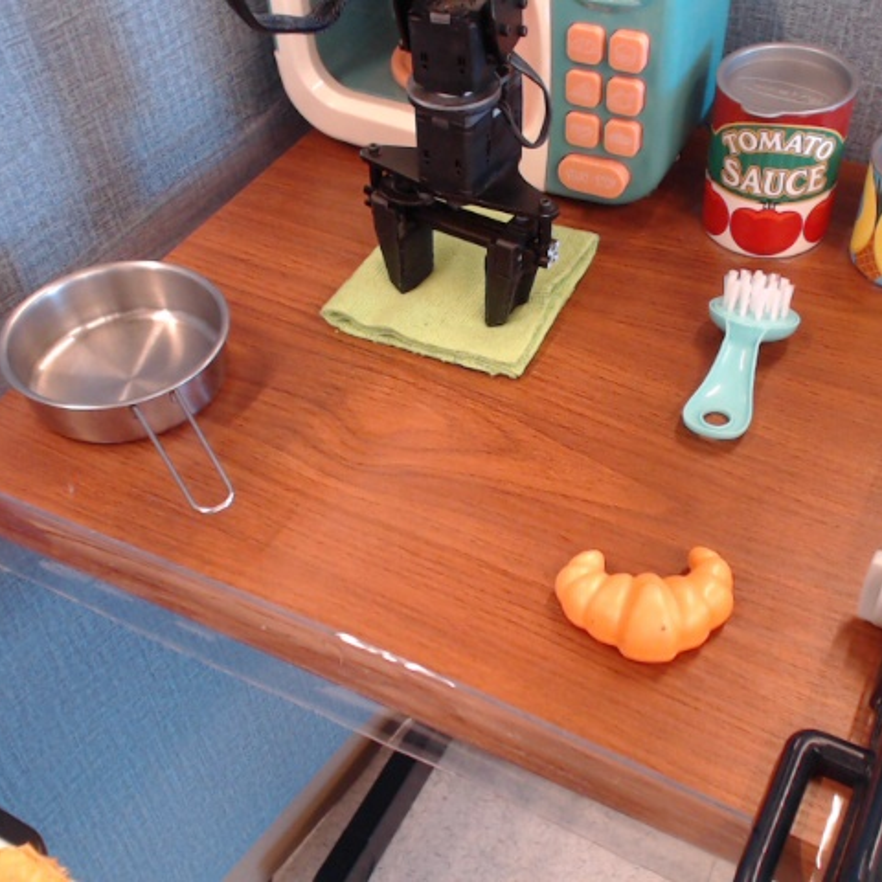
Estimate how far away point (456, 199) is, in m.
0.489
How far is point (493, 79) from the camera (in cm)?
46.7
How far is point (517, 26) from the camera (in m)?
0.464
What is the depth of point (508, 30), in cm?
45.1
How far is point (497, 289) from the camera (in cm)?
50.8
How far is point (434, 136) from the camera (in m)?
0.475
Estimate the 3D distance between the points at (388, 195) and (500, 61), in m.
0.089
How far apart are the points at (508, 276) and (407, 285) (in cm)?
6.7
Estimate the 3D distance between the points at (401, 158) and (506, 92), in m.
0.060
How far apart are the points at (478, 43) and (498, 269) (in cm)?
9.9
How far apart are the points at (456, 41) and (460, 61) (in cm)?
0.8
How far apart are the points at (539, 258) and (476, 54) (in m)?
0.092
